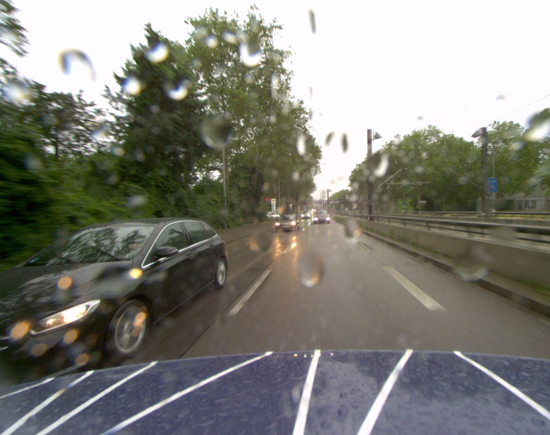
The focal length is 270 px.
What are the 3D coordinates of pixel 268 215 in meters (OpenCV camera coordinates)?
(-0.64, -0.32, 46.12)

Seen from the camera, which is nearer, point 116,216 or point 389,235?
point 389,235

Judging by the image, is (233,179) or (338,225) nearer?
(338,225)

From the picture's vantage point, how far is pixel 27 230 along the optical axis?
9.44m

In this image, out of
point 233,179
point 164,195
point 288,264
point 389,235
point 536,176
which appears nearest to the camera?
point 288,264

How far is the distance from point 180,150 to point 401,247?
12502 millimetres

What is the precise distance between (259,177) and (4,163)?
29.0m

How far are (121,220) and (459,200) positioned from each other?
236 ft

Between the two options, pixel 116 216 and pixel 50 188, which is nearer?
pixel 50 188

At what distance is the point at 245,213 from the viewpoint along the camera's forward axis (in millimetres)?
34975

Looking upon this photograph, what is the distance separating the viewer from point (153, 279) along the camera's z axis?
3.84 metres

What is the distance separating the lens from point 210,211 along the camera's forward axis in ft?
69.0

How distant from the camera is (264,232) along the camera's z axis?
861 inches

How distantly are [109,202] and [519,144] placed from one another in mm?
54796

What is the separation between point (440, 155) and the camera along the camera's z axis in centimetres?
5258

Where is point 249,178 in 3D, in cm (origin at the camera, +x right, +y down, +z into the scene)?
(-277, -477, 3414)

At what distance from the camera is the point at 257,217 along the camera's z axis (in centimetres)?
3787

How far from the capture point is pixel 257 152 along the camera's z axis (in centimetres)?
4155

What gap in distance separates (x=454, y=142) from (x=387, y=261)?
62815 millimetres

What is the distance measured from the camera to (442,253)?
23.2ft

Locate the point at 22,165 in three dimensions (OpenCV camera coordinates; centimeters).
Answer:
(-692, -145, 889)

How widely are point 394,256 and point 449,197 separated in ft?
226

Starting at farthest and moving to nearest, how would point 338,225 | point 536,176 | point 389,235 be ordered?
point 536,176
point 338,225
point 389,235
